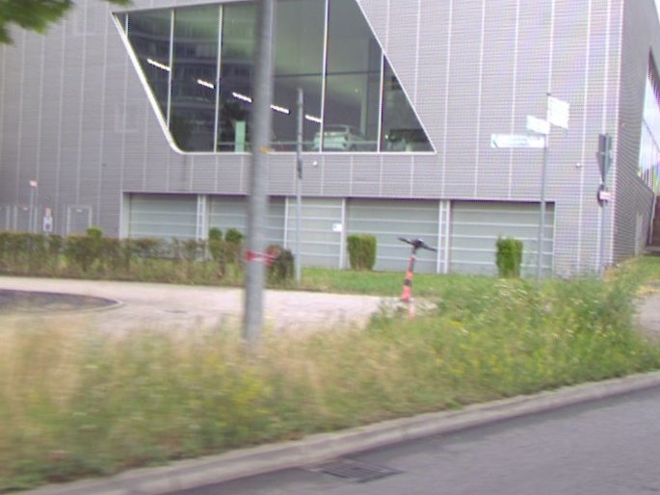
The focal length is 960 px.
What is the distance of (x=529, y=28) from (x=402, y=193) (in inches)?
297

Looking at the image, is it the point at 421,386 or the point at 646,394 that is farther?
the point at 646,394

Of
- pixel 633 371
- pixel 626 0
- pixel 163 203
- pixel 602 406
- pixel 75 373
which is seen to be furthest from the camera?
pixel 163 203

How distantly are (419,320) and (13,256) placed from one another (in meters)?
14.4

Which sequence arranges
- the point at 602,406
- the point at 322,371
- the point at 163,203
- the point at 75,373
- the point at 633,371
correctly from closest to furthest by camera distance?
the point at 75,373 → the point at 322,371 → the point at 602,406 → the point at 633,371 → the point at 163,203

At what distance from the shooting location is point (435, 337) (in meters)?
10.5

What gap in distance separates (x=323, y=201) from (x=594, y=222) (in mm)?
10399

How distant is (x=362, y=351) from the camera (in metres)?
9.95

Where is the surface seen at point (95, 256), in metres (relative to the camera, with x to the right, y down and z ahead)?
(-5.47, 0.22, 21.92)

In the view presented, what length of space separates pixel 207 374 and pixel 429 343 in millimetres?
3908

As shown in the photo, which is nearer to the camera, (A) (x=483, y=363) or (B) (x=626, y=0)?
(A) (x=483, y=363)

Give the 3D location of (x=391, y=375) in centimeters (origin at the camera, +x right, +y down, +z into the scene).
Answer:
(51, 108, 866)

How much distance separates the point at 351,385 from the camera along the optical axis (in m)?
8.27

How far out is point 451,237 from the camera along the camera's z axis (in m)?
39.1

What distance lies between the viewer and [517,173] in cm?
3801

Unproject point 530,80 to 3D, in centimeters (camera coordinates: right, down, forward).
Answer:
(726, -603, 3787)

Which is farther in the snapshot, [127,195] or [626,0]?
[127,195]

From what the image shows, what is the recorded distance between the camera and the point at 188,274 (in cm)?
2134

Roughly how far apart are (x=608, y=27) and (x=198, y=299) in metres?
24.7

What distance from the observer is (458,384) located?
8912mm

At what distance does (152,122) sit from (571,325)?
113 feet

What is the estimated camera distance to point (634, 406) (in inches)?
377

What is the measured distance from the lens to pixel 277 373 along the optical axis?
7.93m
